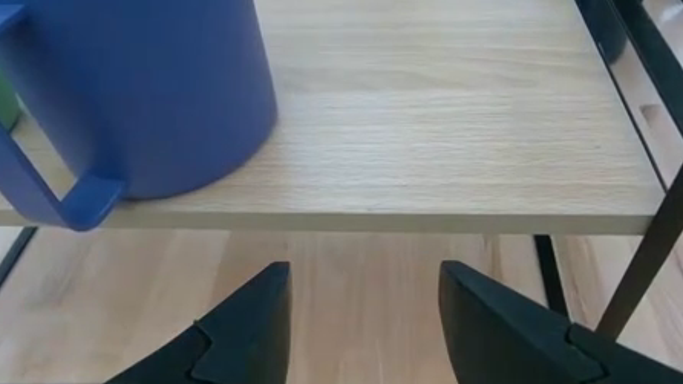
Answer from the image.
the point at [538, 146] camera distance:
20.2 cm
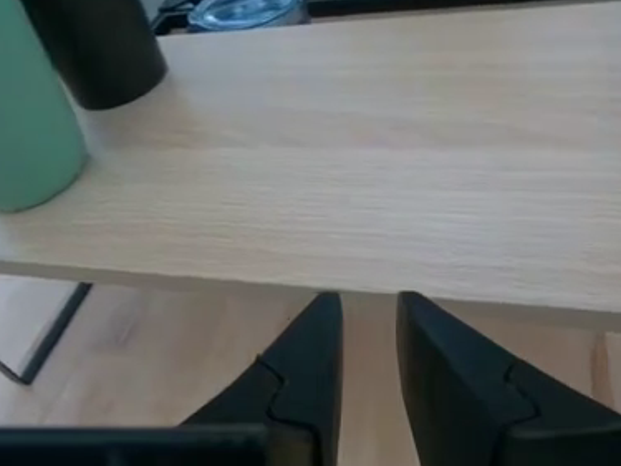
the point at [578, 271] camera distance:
17.2 cm
